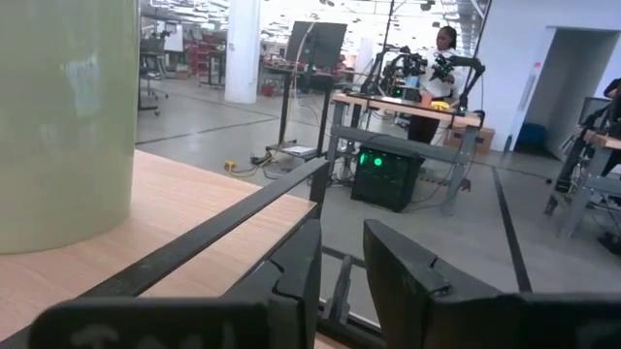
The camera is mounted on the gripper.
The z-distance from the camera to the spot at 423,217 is 9.0 ft.
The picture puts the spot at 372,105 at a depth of 9.3 ft.
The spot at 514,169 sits 16.1 ft from the camera.
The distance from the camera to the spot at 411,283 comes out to 0.2 ft.
